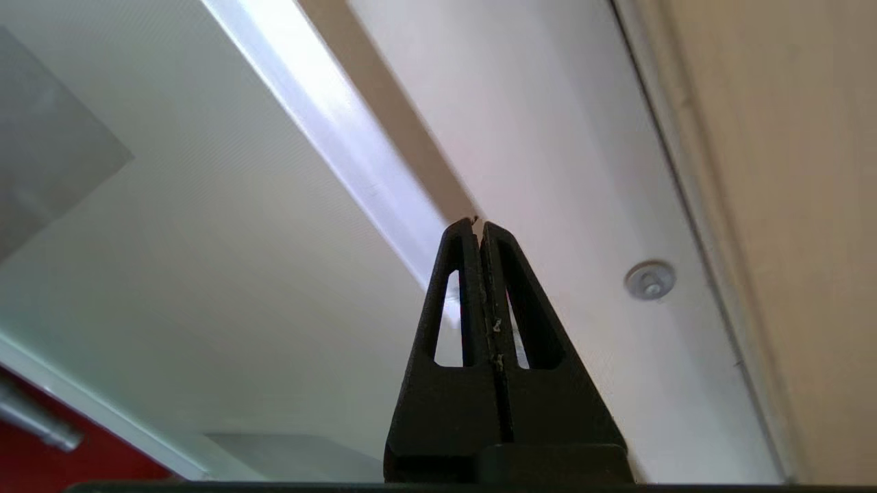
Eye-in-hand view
I'm curious how wide the round grey fitting near (649, 280) is. Answer in millimeters. Roughly is fine.
=> approx. 57mm
How far is the round grey fitting near (649, 280) from me, looking through this camera? Answer in millimeters. Roughly is fine.
=> approx. 503mm
